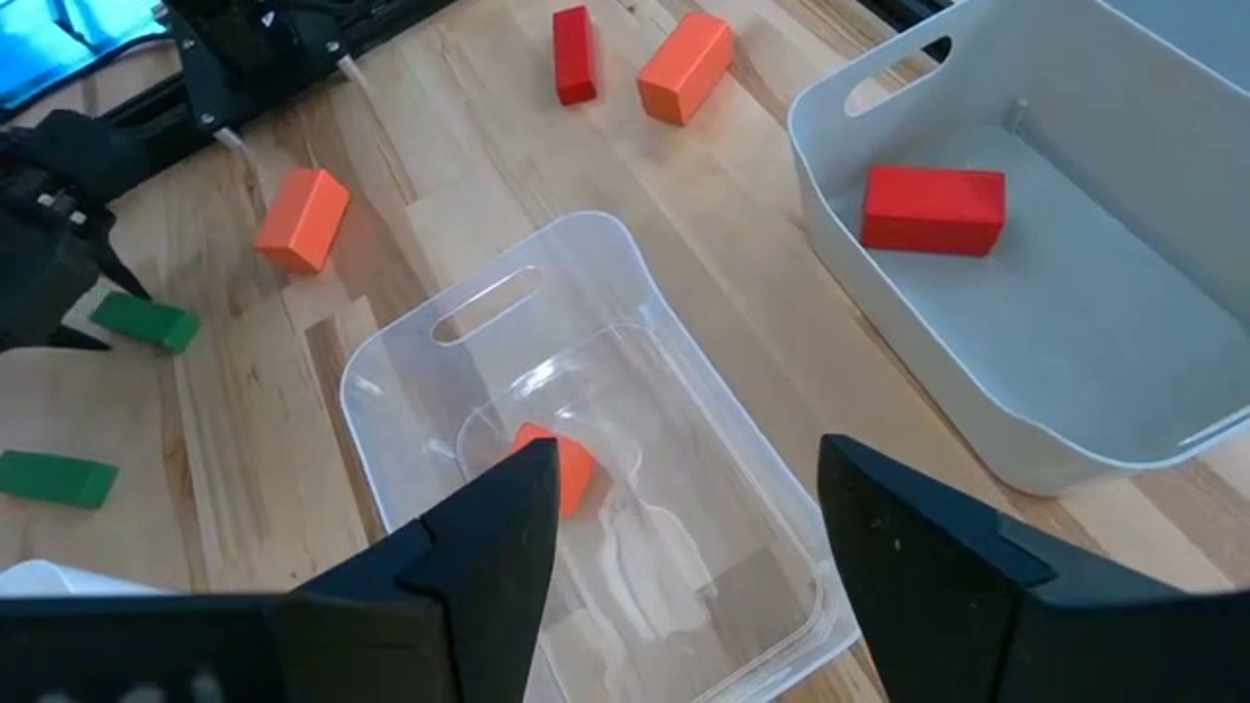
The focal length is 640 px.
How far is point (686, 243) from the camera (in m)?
0.35
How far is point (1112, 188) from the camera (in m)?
0.30
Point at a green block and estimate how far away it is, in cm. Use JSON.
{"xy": [41, 477], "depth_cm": 36.8}
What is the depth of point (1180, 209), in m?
0.27
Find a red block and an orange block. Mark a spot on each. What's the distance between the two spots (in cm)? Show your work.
Red block: at (934, 207), depth ≈ 29.1 cm
Orange block: at (684, 71), depth ≈ 37.0 cm
Offset across the image ≈ 14.7 cm
Depth offset = 37.0 - 29.1 = 7.9 cm
Total distance = √(offset across the image² + depth offset²) = √(14.7² + 7.9²) = 16.7 cm
